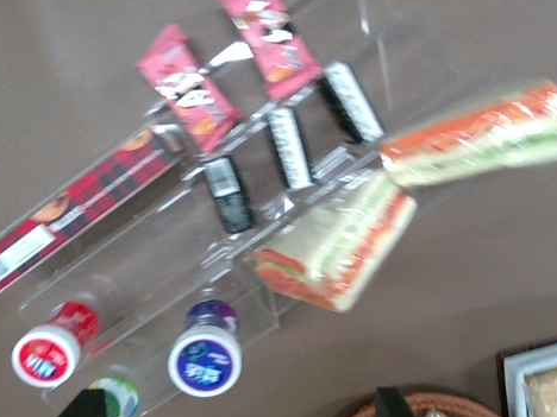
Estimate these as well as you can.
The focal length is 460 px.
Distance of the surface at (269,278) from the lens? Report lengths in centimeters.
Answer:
40.7 cm
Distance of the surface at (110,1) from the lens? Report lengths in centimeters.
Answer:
52.1 cm
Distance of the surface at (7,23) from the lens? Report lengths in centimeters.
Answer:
51.8 cm
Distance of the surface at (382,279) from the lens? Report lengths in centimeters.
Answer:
59.0 cm
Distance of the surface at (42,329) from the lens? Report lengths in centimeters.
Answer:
40.7 cm
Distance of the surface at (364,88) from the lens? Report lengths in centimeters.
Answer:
55.1 cm
